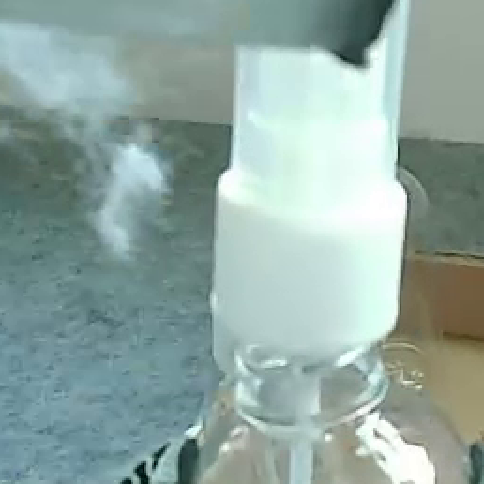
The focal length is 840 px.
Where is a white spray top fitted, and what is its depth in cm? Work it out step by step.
Position in the image: (312, 197)
Edges: (230, 167), (395, 169)
Apparent size = √((395 − 230)² + (169 − 167)²) = 165 px
True size ≈ 1.9 cm
Distance = focal length × true size ÷ apparent size = 840 × 1.9 ÷ 165 = 9.7 cm
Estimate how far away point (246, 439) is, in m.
0.111
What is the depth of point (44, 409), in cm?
36.1
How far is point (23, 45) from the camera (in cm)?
57.9
